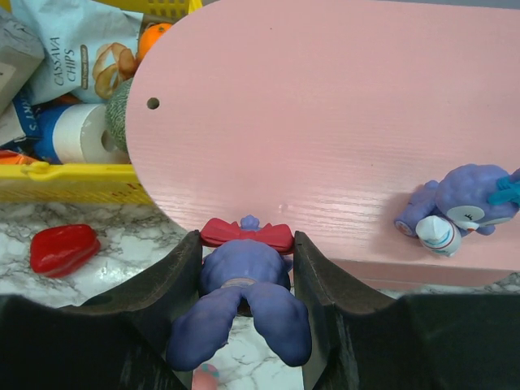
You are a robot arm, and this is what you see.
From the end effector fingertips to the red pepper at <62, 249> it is 44 cm.
